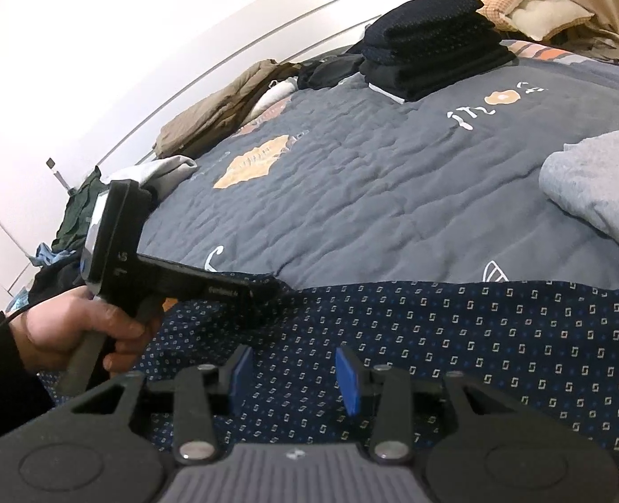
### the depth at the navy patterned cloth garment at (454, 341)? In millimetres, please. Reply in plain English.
The camera is separated from the navy patterned cloth garment at (454, 341) by 169 mm.

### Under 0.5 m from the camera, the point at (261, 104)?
No

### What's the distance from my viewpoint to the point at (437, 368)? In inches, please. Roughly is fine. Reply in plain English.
The depth of the point at (437, 368) is 6 in.

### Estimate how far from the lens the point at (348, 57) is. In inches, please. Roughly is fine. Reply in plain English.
The point at (348, 57) appears at a camera distance of 40 in.

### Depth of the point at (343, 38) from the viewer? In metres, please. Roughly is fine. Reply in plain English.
Seen from the camera, the point at (343, 38) lies at a depth of 1.34 m.

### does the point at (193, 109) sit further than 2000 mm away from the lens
No

